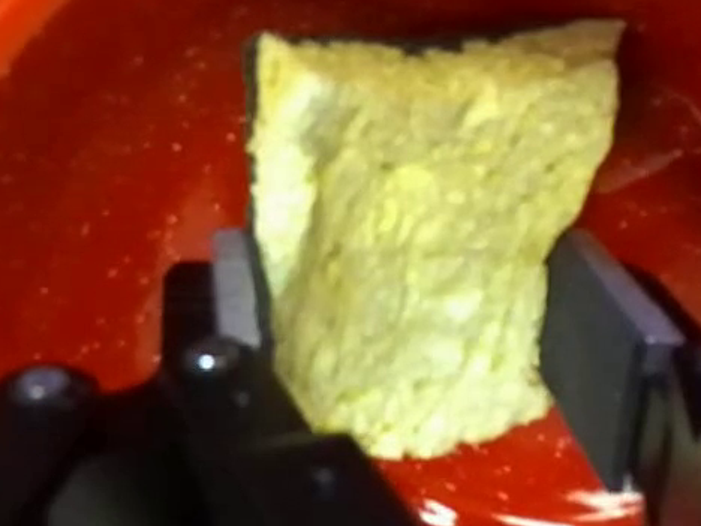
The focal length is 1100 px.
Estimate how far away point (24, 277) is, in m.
0.179
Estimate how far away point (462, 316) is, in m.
0.165
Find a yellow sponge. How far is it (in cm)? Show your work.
Location: (448, 149)
Opposite edges: (434, 47), (443, 455)
Size in the image = sqrt((443 - 434)^2 + (455 - 47)^2) = 408 px
Actual size: about 6.3 cm
Depth = focal length * actual size / size in the image = 1100 * 6.3 / 408 = 17.0 cm
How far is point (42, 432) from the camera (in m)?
0.112
